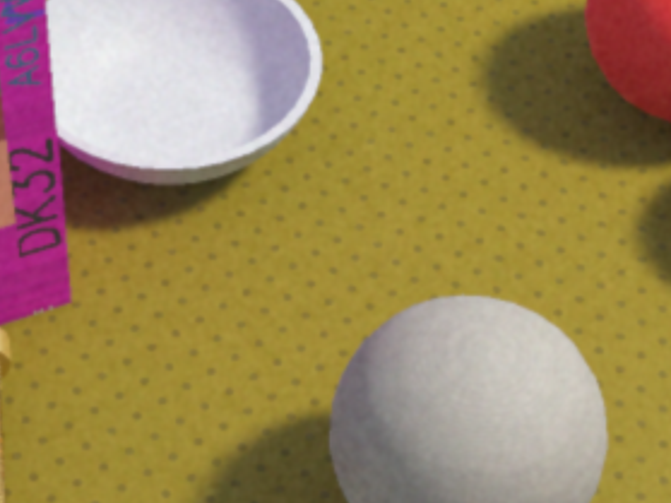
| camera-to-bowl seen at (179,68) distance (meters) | 0.58 |
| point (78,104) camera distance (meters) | 0.57 |
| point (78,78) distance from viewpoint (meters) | 0.57 |
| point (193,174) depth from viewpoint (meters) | 0.53 |
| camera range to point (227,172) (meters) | 0.54 |
